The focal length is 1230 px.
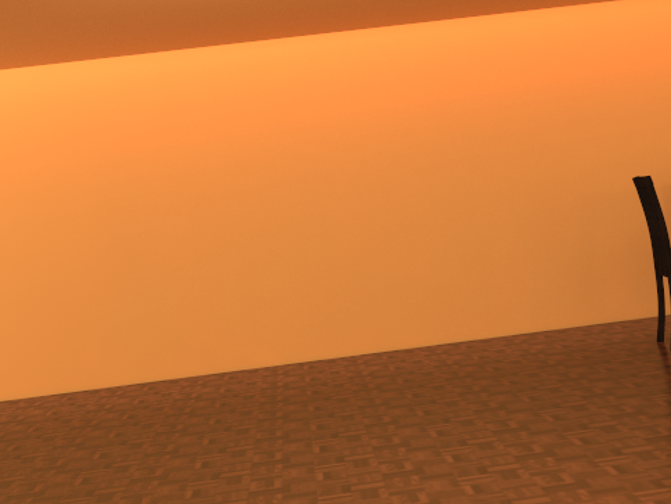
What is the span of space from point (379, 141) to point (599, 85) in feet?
4.16

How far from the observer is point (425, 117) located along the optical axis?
22.0 feet

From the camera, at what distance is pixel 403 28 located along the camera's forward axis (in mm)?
6686

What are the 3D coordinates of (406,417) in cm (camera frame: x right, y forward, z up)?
(27, 480, -64)

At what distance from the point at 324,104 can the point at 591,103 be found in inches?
58.4

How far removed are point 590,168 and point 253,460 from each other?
3.17 metres

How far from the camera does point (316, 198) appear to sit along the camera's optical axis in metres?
6.71

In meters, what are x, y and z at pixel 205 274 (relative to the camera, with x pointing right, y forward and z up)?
(-0.70, 6.70, -0.12)

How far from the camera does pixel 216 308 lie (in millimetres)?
6712

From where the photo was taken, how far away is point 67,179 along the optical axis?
6648 millimetres

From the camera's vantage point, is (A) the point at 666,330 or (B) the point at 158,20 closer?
(B) the point at 158,20

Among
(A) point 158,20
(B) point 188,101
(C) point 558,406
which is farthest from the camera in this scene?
(B) point 188,101

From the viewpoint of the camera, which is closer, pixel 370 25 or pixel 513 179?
pixel 370 25

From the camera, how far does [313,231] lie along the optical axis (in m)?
6.72

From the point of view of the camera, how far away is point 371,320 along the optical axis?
6749 millimetres

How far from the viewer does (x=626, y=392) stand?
4743 millimetres

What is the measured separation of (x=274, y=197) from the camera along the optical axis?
6.70 m

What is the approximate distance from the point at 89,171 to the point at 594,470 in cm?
383

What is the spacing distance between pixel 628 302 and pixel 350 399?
7.07ft

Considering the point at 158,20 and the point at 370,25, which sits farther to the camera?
the point at 370,25

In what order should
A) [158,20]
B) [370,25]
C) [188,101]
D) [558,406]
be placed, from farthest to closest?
[188,101] → [370,25] → [158,20] → [558,406]

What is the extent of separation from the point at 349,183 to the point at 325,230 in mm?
288

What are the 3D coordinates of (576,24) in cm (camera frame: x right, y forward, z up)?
(134, 673, 126)
